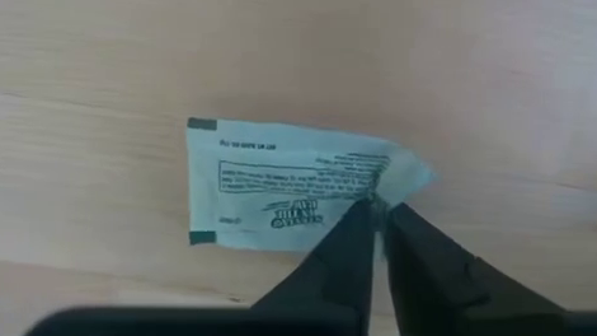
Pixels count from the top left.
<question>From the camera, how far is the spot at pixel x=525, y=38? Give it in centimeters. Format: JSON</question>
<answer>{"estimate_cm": 8.8}</answer>
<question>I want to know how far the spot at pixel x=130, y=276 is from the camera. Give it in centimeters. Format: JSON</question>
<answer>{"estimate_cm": 11.3}</answer>
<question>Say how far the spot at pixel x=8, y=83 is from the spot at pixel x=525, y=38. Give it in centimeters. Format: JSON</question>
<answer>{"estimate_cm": 11.7}</answer>
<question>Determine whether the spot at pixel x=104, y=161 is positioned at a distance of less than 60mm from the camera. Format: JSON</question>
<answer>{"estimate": false}</answer>
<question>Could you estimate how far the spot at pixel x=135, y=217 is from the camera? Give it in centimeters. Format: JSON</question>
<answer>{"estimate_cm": 10.7}</answer>
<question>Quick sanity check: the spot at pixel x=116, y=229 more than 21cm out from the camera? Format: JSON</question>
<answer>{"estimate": false}</answer>
